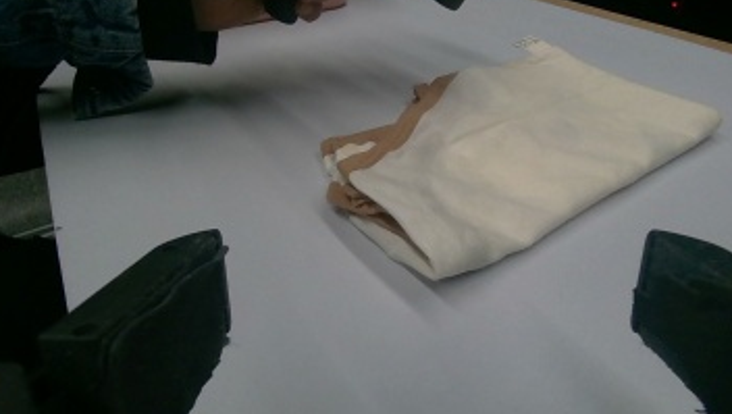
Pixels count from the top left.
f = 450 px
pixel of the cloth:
(535, 165)
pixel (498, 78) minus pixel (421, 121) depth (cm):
5
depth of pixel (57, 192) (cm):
25
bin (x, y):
no bin in view
